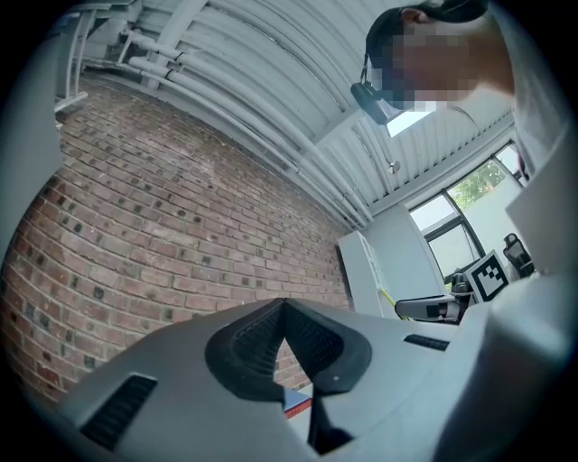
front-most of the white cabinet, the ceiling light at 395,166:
The white cabinet
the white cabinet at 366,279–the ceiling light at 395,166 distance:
148.6 cm
